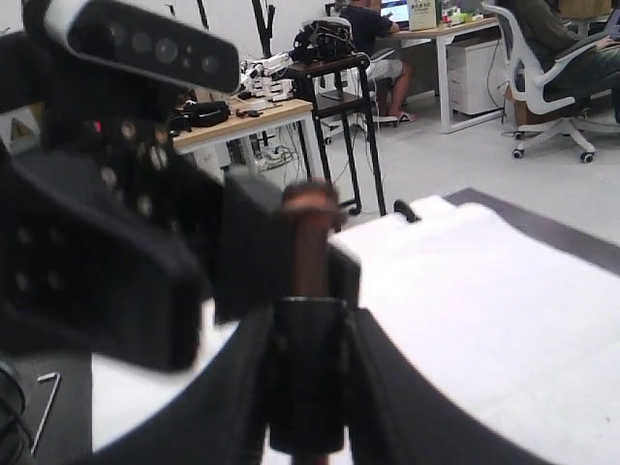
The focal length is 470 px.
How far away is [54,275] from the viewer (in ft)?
0.438

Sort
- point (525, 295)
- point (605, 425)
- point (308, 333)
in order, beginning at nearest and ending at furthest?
point (308, 333) → point (605, 425) → point (525, 295)

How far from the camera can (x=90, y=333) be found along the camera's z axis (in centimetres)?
13.0

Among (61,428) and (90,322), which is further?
(61,428)

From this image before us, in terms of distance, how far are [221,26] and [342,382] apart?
3626mm

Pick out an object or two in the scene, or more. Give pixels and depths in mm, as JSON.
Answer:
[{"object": "black sleeve", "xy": [307, 369], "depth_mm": 102}]

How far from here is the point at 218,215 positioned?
0.636 ft

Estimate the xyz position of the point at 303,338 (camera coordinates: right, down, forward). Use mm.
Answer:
(-1, 28, 104)

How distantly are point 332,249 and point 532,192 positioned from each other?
8.199 ft

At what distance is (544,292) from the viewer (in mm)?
565

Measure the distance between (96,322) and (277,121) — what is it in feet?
5.581

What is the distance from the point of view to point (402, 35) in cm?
354.8

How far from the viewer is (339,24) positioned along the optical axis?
2026 mm

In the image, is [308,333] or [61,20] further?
[61,20]

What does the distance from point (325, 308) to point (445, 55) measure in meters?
3.649

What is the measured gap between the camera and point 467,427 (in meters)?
0.070

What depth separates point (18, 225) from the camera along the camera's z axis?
13.2 cm

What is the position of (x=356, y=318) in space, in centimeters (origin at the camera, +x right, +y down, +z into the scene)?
(1.1, 2.4, 10.8)
